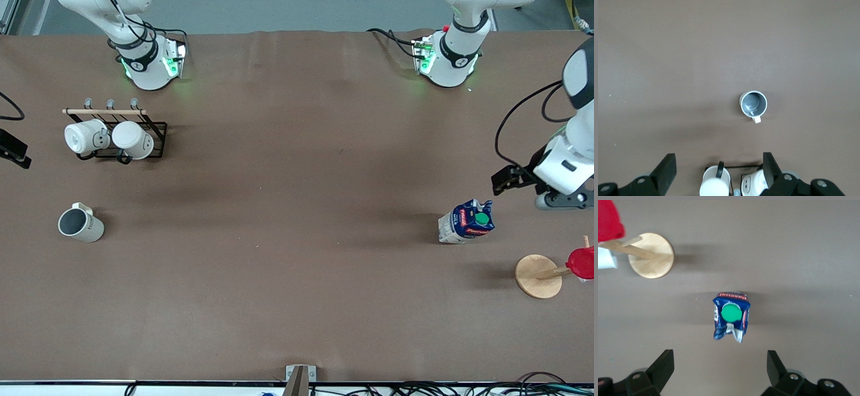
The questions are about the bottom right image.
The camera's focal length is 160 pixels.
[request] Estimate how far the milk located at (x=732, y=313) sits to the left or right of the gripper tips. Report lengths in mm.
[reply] Right by 13 millimeters
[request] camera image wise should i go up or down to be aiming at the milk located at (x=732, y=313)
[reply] Up
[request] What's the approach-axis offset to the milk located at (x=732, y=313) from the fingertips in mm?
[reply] 112 millimeters
